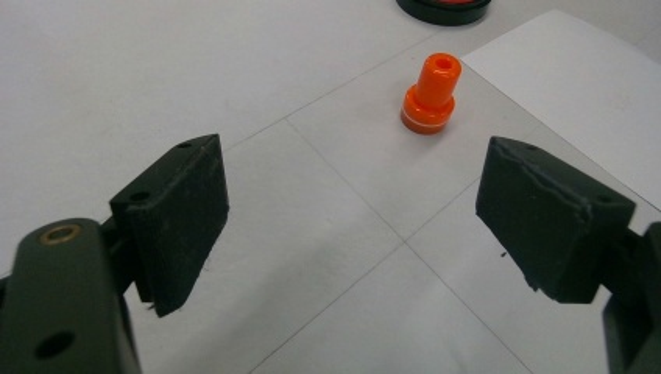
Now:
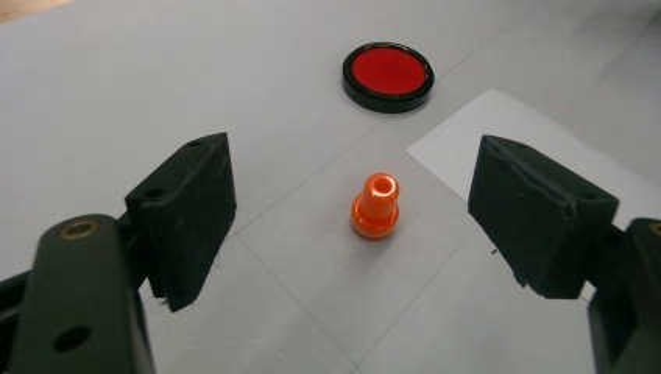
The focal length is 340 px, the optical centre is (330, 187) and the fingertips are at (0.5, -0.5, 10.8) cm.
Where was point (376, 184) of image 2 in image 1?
[436, 62]
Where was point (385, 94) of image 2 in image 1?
[441, 2]
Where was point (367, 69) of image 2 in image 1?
out of view
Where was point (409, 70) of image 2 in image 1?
out of view
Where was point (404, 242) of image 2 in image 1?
[456, 139]
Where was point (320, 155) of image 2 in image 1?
[370, 56]
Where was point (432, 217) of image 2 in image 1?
[487, 119]
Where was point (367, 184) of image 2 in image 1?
[425, 65]
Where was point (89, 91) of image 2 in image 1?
out of view
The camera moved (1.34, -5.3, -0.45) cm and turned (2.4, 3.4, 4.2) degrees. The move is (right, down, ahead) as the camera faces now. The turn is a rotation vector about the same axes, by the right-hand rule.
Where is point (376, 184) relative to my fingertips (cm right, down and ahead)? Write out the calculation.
Match in image 1: (436, 62)
Lens distortion: small
With the camera's turn undone = (436, 62) rotated by (-2.4, -3.4, -4.2) degrees = (404, 73)
Parallax in y = 73 - 184 = -111 px
Pixels from centre = 73 - 187 = -114 px
Depth = (focal length * move down - pixels from centre * move ahead) / parallax = (340 * (-5.3) - (-114) * (-0.45)) / (-111) = (-1802 - 51.3) / (-111) = -1853.3 / (-111) = 16.7 cm
Right of the camera = (x - centre x) * depth / focal length = (376 - 330) * 16.7 / 340 = 2.3 cm
Down from the camera = (y - centre y) * depth / focal length = (184 - 187) * 16.7 / 340 = -0.1 cm
Offset = (right, down, depth) - fingertips = (2.3, -0.1, 16.7) - (0.5, -0.5, 10.8) = (1.8, 0.4, 5.9) cm
Between the fingers? no
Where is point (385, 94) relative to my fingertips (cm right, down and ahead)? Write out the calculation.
Match in image 1: (441, 2)
Lens distortion: small
With the camera's turn undone = (441, 2) rotated by (-2.4, -3.4, -4.2) degrees = (404, 16)
Parallax in y = 16 - 94 = -78 px
Pixels from centre = 16 - 187 = -171 px
Depth = (focal length * move down - pixels from centre * move ahead) / parallax = (340 * (-5.3) - (-171) * (-0.45)) / (-78) = (-1802 - 76.95) / (-78) = -1878.95 / (-78) = 24.1 cm
Right of the camera = (x - centre x) * depth / focal length = (385 - 330) * 24.1 / 340 = 3.9 cm
Down from the camera = (y - centre y) * depth / focal length = (94 - 187) * 24.1 / 340 = -6.6 cm
Offset = (right, down, depth) - fingertips = (3.9, -6.6, 24.1) - (0.5, -0.5, 10.8) = (3.4, -6.1, 13.3) cm
Between the fingers? no
